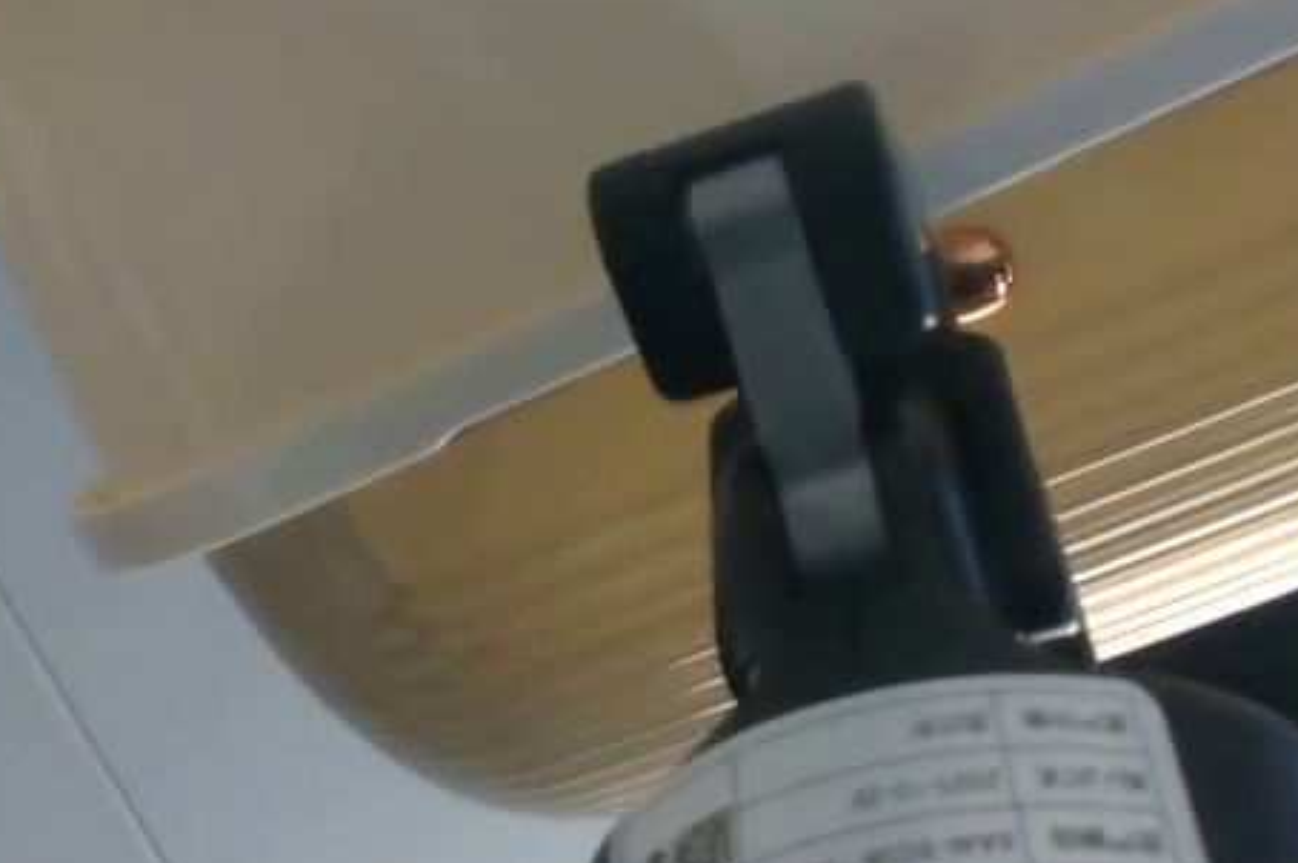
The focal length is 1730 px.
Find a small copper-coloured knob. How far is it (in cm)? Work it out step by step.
Position in the image: (979, 258)
Edges: (968, 228), (991, 313)
Size in the image = √((991 − 968)² + (313 − 228)²) = 88 px
Real size ≈ 1.4 cm
Depth = focal length × real size ÷ size in the image = 1730 × 1.4 ÷ 88 = 27.5 cm
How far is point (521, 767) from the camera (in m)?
0.35
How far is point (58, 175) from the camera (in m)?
0.31
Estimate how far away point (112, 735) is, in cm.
121.0
